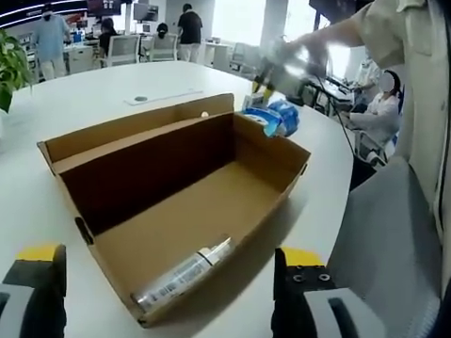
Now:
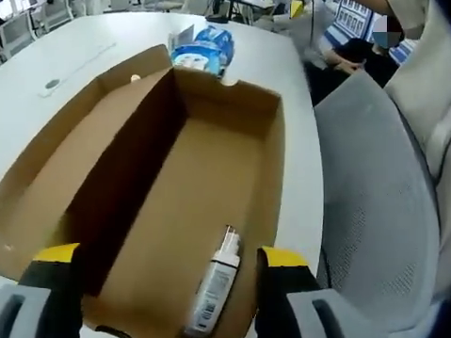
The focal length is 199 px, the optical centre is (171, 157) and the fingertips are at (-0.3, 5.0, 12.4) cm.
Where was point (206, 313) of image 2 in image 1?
[165, 290]
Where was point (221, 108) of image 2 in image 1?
[257, 155]
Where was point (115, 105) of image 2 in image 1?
[177, 124]
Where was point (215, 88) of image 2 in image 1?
[258, 137]
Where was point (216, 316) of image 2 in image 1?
[171, 298]
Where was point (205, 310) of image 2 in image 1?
[166, 287]
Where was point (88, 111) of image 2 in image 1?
[160, 126]
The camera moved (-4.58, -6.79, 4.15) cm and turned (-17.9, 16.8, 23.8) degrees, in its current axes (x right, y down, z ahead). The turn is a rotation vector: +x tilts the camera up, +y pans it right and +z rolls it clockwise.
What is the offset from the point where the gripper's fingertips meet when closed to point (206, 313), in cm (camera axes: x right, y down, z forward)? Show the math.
Same point in image 1: (165, 290)
Lens distortion: too large to triangulate
Depth by eye ≈ 13.4 cm
Right of the camera ≈ 3.1 cm
Down from the camera ≈ 13.8 cm
From the fingertips = (right, down, depth) - fingertips = (3.1, 13.8, 13.4) - (-0.3, 5.0, 12.4) = (3.4, 8.8, 1.0) cm
Is that point where the fingertips would close? no
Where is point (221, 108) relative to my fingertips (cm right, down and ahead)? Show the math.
Same point in image 1: (257, 155)
Lens distortion: too large to triangulate
Depth by eye ≈ 27.4 cm
Right of the camera ≈ 7.3 cm
Down from the camera ≈ -7.0 cm
From the fingertips = (right, down, depth) - fingertips = (7.3, -7.0, 27.4) - (-0.3, 5.0, 12.4) = (7.6, -12.0, 15.0) cm
Is that point where the fingertips would close? no
